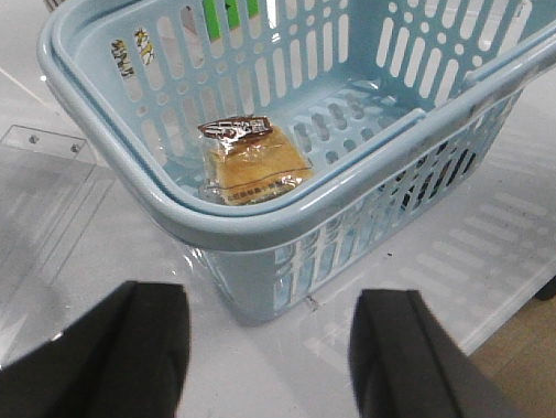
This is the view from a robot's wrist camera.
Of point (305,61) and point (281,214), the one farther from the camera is point (305,61).
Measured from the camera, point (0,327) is 16.6 in away.
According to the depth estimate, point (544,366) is 38.6 in from the camera.
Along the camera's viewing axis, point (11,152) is 20.7 in out.
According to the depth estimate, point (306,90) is 20.9 in from the camera.
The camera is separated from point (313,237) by 13.0 in.
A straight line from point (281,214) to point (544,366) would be 36.1 in long.
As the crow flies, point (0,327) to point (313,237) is 10.4 in.
